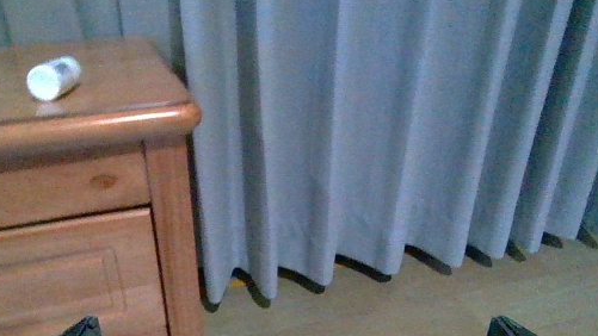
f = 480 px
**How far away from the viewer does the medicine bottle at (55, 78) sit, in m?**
The medicine bottle at (55, 78) sits about 0.421 metres away.

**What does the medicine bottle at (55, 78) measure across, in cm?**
Maybe 3.0 centimetres.

